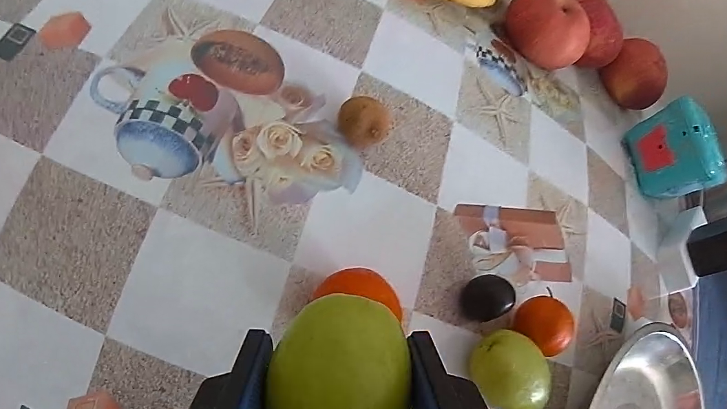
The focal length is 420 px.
How far away does the small brown fruit at [361, 118] sit from the point where this was shot (mm)? Leave out the unit. Answer: 204
How far away does the green fruit at [339, 370] sit from the point where this was shot (mm)? Leave out the unit. Answer: 94
Can you estimate how wide the small brown fruit at [361, 118] actually is (mm)? Leave out the unit. Answer: 27
